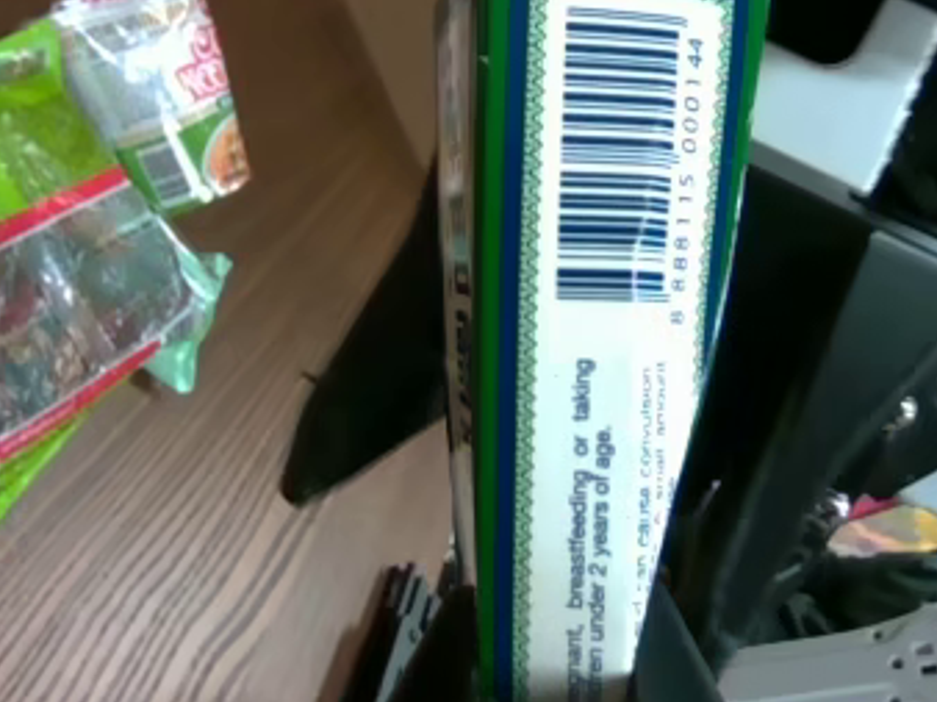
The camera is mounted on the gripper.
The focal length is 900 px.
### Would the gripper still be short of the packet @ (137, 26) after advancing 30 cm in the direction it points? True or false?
True

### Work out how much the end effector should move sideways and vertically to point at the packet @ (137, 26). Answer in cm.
19.9 left; 0.8 up

